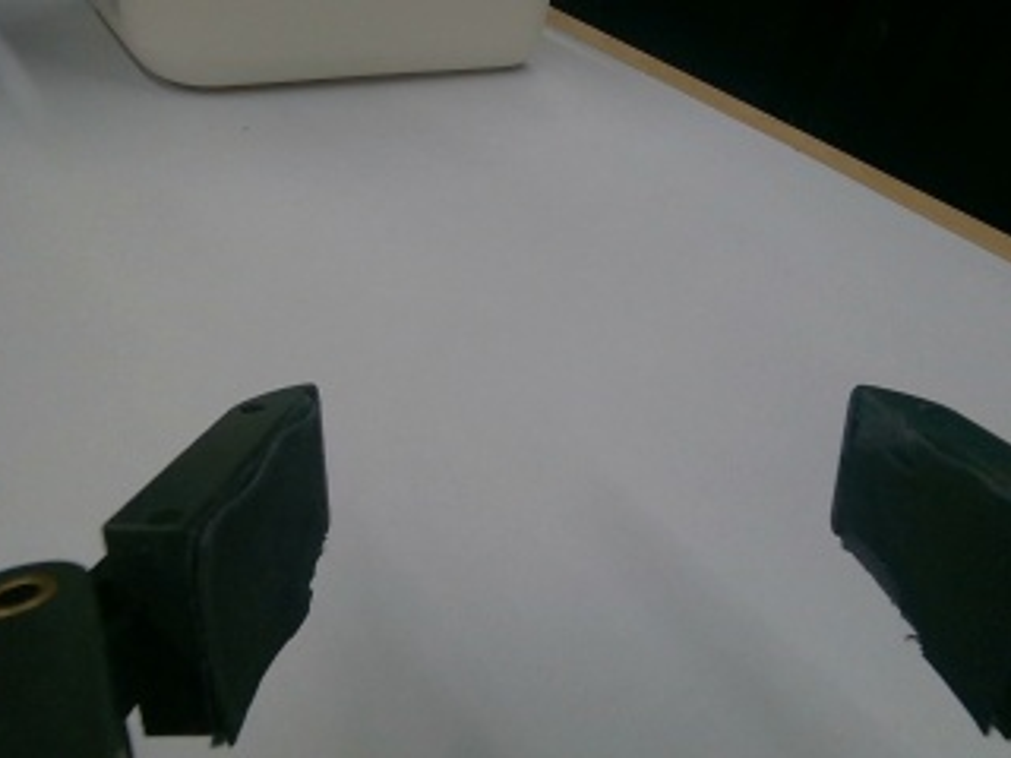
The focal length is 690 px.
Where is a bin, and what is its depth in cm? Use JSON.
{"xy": [330, 36], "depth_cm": 35.4}
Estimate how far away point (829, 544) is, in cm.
19.4
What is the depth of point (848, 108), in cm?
144.0
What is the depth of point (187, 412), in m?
0.189
